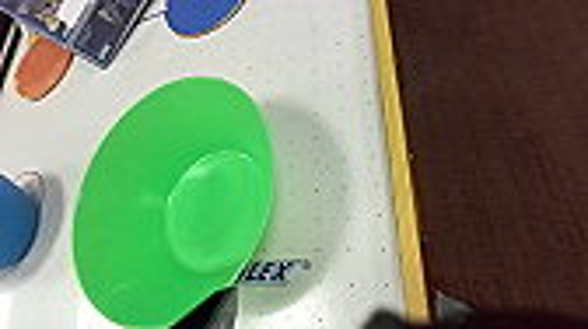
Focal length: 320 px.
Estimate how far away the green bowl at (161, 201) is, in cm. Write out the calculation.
Physical size: about 17.6 cm
Endpoints: (78, 201), (271, 201)
Apparent size = 271 - 78 = 193 px
Distance from the camera = focal length * physical size / apparent size = 320 * 17.6 / 193 = 29.2 cm
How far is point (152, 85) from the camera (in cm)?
40.7
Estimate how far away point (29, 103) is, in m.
0.538
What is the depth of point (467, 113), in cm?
97.9
